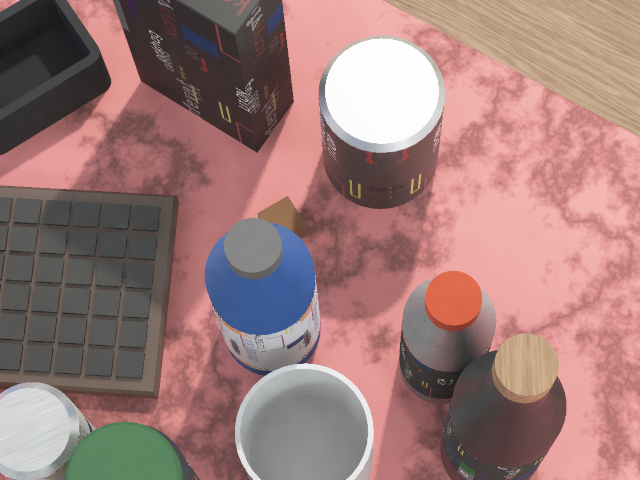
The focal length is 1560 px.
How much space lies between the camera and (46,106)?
0.995 m

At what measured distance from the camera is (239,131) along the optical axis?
3.258ft

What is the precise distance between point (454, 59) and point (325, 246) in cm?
15.4

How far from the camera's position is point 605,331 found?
96.9 cm

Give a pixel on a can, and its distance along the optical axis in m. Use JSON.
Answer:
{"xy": [381, 120], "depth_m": 0.898}

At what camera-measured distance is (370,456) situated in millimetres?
887

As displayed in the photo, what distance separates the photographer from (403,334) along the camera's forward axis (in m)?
0.874

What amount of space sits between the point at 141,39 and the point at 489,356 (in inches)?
11.88

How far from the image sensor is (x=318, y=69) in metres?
1.029

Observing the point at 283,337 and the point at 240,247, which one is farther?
the point at 283,337

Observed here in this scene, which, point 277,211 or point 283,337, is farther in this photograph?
point 277,211

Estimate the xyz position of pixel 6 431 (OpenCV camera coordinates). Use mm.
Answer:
(-166, 102, 825)

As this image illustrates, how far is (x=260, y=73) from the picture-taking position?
3.020 feet

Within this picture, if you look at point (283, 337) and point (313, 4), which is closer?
point (283, 337)

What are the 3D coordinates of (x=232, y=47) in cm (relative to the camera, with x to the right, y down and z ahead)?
(-4.8, -10.6, 86.0)

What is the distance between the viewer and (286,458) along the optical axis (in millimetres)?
947

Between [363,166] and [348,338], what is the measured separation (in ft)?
0.383

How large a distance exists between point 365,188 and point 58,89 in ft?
0.674
